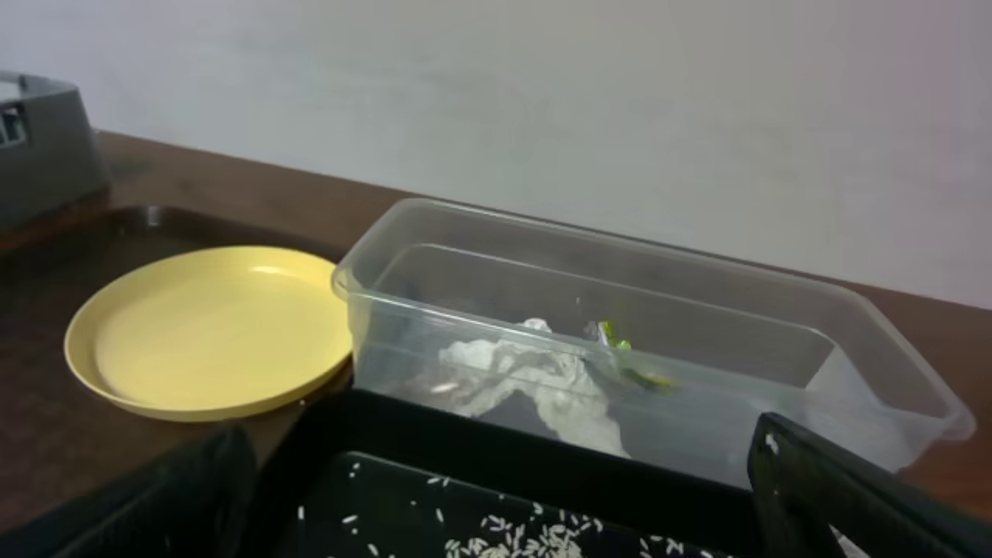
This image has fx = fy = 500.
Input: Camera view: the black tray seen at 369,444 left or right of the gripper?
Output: left
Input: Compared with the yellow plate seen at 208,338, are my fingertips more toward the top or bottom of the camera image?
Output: bottom
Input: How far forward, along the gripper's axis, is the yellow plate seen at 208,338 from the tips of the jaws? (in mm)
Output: 223 millimeters
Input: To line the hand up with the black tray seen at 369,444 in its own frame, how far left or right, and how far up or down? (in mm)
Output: left by 69 millimeters / down by 130 millimeters
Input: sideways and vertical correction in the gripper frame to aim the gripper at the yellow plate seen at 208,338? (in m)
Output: left by 0.197 meters / down by 0.111 meters
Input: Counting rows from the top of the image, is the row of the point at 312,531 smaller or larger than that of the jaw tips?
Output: larger
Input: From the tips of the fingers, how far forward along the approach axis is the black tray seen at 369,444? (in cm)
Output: 14.4 centimeters
